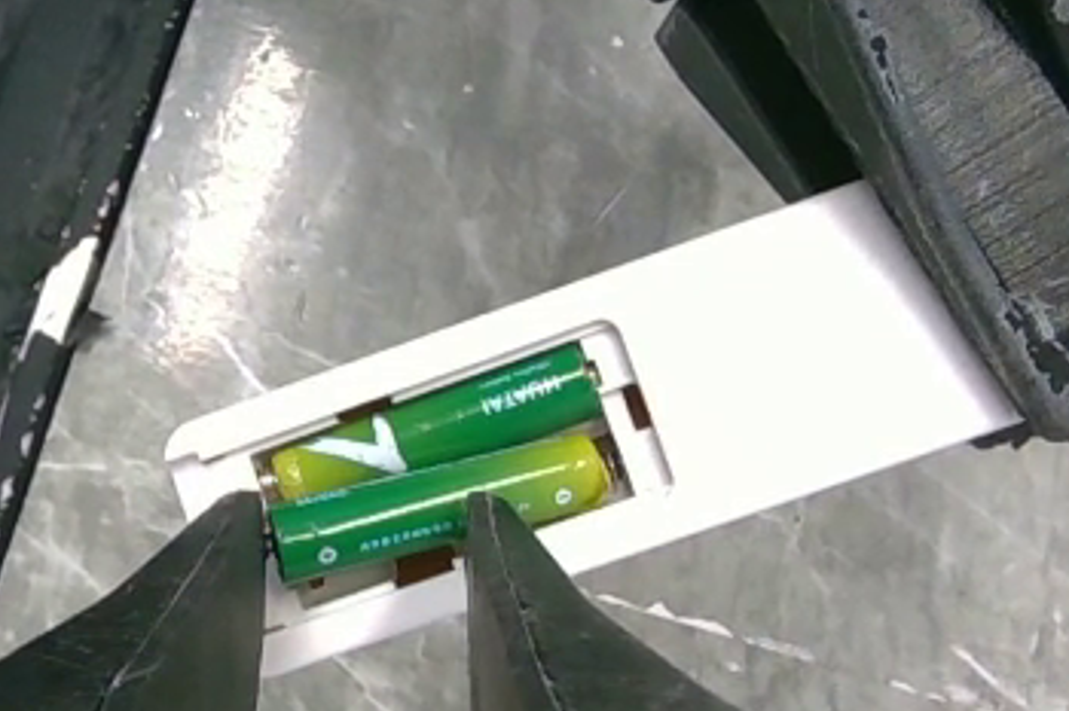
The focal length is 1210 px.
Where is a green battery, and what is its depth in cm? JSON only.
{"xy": [398, 517], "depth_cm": 14.9}
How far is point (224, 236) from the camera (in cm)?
33.0
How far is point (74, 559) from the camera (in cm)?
31.9
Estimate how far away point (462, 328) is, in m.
0.15
